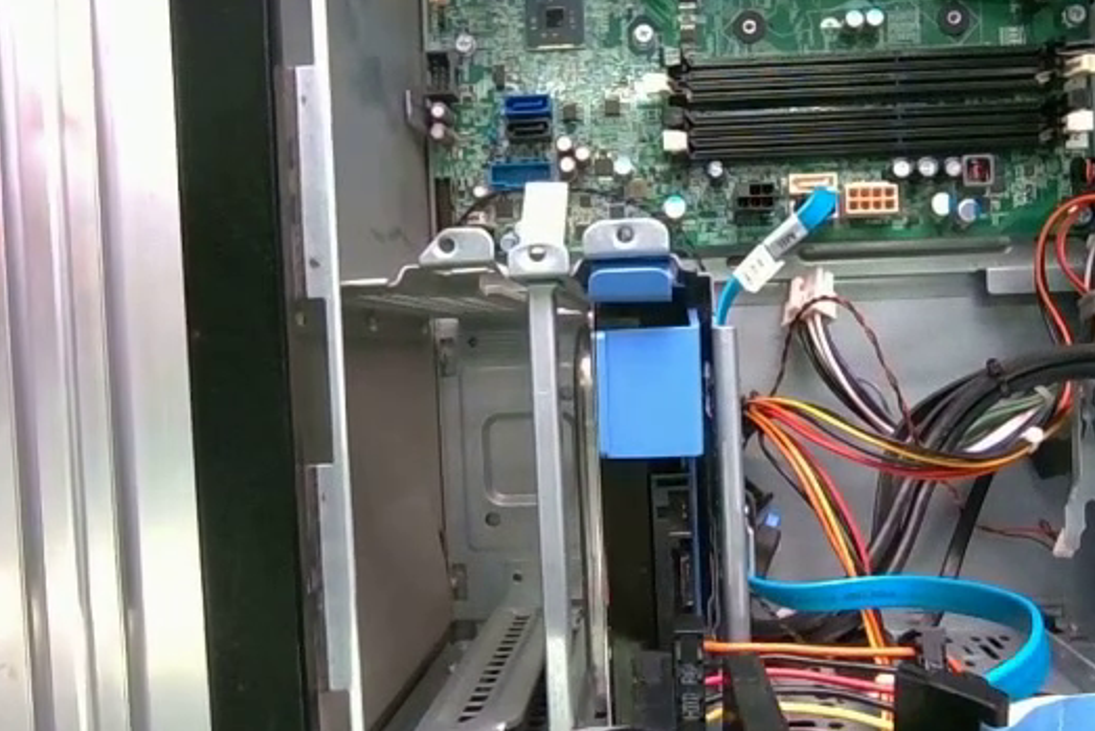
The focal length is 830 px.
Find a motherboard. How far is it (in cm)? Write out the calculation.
Location: (691, 38)
Opposite edges: (426, 53), (1068, 53)
Apparent size = 1068 - 426 = 642 px
Actual size ~ 22.8 cm
Depth = focal length * actual size / apparent size = 830 * 22.8 / 642 = 29.5 cm
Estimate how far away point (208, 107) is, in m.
0.152
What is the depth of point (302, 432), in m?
0.157
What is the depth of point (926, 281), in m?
0.316
